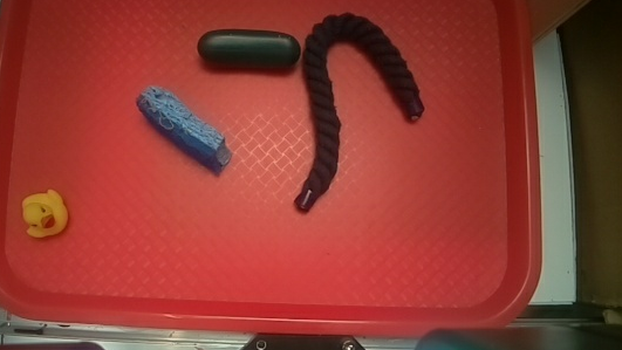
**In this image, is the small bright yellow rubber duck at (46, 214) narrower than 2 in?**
yes

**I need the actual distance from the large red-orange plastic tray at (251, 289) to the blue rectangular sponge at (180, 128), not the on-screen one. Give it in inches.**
4.8 in

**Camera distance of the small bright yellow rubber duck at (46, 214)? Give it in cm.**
26.3 cm

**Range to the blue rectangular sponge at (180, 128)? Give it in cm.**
26.1 cm

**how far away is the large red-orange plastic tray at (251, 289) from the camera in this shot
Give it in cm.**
27.8 cm

